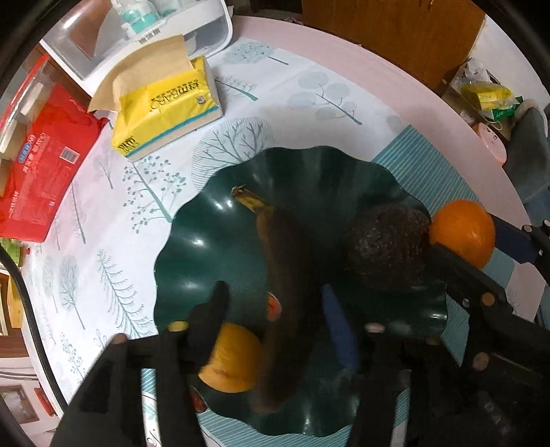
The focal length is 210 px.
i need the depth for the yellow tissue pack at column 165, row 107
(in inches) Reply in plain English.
In this image, the depth of the yellow tissue pack at column 165, row 107 is roughly 6.6 inches.
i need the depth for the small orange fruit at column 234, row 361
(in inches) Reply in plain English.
In this image, the depth of the small orange fruit at column 234, row 361 is roughly 4.4 inches.
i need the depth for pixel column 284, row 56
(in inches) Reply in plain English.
In this image, the depth of pixel column 284, row 56 is roughly 9.0 inches.
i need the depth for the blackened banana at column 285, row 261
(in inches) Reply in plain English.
In this image, the depth of the blackened banana at column 285, row 261 is roughly 4.1 inches.
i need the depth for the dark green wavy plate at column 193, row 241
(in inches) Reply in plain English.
In this image, the depth of the dark green wavy plate at column 193, row 241 is roughly 6.5 inches.
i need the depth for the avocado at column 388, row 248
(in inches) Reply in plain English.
In this image, the depth of the avocado at column 388, row 248 is roughly 4.2 inches.
